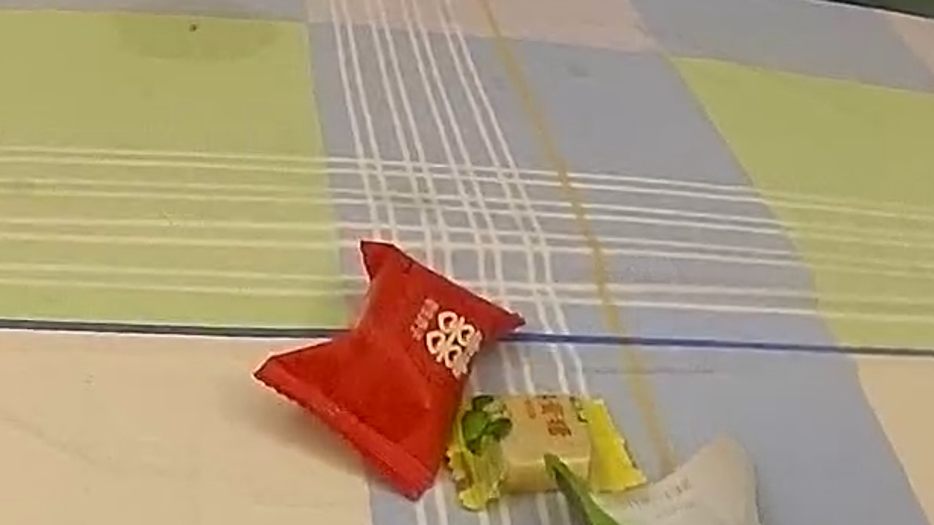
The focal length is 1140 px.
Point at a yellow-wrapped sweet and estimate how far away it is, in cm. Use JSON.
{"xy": [500, 446], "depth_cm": 26.4}
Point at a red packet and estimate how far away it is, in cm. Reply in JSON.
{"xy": [381, 386], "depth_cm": 26.3}
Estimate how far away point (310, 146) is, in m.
0.358
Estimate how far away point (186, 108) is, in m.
0.365
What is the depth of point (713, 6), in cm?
50.3
